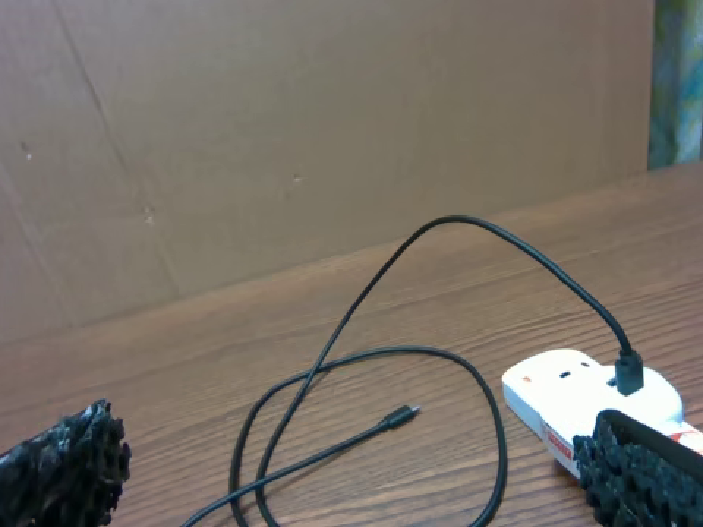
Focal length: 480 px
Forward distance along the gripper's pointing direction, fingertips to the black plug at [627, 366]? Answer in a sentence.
Depth-wise, along the approach, the black plug at [627, 366] lies in front of the fingers by 14.1 cm.
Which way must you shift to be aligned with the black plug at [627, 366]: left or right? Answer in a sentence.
The side of the gripper that the black plug at [627, 366] is on is the right.
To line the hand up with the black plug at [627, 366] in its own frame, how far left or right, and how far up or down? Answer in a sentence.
It's 14.5 cm right and 8.9 cm down in the gripper's frame.
